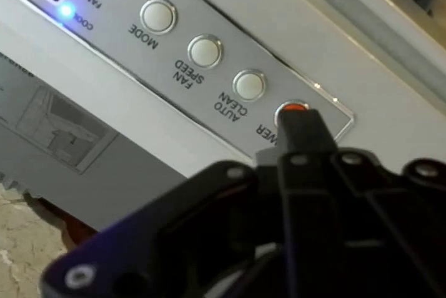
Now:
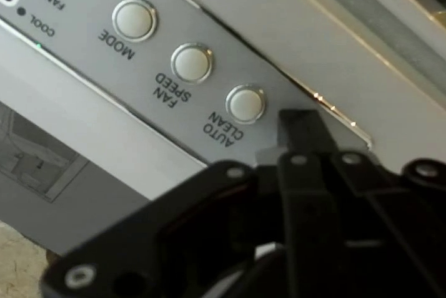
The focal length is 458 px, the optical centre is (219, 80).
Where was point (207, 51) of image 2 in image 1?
[217, 42]
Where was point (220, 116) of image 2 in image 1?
[228, 96]
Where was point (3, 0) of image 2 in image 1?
[52, 0]
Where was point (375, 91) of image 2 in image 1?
[356, 74]
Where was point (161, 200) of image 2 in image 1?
on the gripper
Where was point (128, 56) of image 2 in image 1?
[152, 46]
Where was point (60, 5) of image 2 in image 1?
[98, 4]
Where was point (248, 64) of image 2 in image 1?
[251, 52]
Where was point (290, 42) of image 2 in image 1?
[285, 34]
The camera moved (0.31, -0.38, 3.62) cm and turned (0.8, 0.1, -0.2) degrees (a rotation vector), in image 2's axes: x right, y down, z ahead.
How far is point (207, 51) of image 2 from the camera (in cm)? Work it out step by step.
Same point in image 1: (217, 42)
Lens distortion: small
Corrected for the turn = (217, 42) rotated by (-0.8, -0.1, 0.2) degrees = (216, 48)
Parallax in x = 216 - 207 = 9 px, too small to triangulate
Depth by eye ≈ 16.5 cm
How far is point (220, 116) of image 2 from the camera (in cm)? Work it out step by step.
Same point in image 1: (228, 96)
Lens distortion: small
Corrected for the turn = (228, 96) rotated by (-0.8, -0.1, 0.2) degrees = (227, 102)
Parallax in y = 102 - 116 = -14 px
Pixels from centre = 102 - 80 = 22 px
Depth = (focal length · move down - pixels from centre · move ahead) / parallax = (458 · (-0.38) - 22 · 3.62) / (-14) = (-174.04 - 79.64) / (-14) = -253.68 / (-14) = 18.1 cm
